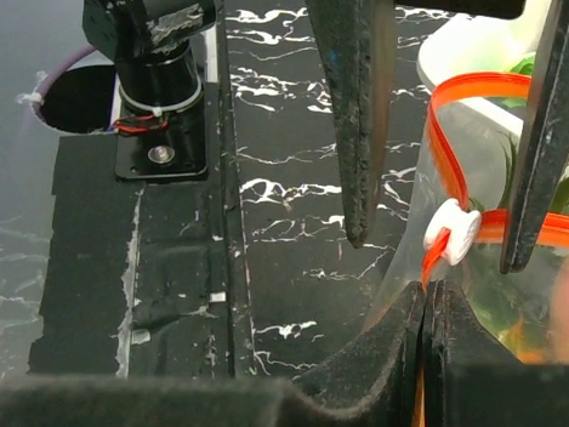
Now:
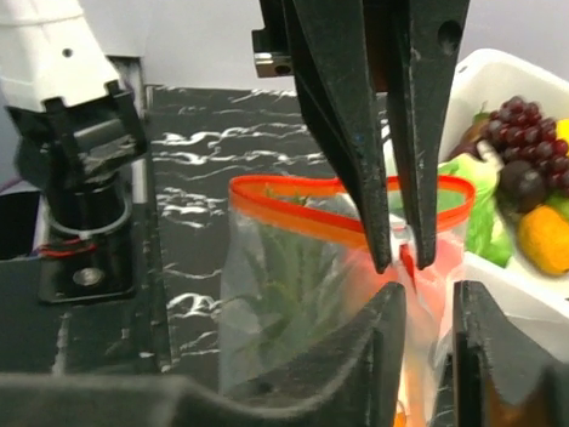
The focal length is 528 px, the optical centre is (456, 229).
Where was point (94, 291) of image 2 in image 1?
[167, 170]
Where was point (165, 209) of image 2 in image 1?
[238, 89]
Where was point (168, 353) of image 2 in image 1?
[240, 239]
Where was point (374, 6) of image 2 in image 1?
moved
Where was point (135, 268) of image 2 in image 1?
[207, 149]
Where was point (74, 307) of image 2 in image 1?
[149, 185]
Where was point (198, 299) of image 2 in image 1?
[270, 185]
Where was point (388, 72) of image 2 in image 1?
moved
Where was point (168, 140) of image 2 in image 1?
[241, 17]
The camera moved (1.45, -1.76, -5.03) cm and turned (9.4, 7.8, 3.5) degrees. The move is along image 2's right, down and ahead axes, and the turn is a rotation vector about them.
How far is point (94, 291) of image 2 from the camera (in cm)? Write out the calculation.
Same point in image 1: (167, 170)
Lens distortion: too large to triangulate
Estimated depth ≈ 44.9 cm
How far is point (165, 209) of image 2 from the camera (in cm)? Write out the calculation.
Same point in image 1: (238, 89)
Lens distortion: small
With the camera's turn undone = (238, 89) rotated by (-9.4, -7.8, -3.5) degrees = (150, 188)
Shift in y = 188 - 209 = -21 px
Pixels from centre = 188 - 229 = -41 px
Depth = (focal length * move down - pixels from centre * move ahead) / shift = (528 * (-1.76) - (-41) * (-5.03)) / (-21) = (-929.28 - 206.23) / (-21) = -1135.51 / (-21) = 54.1 cm
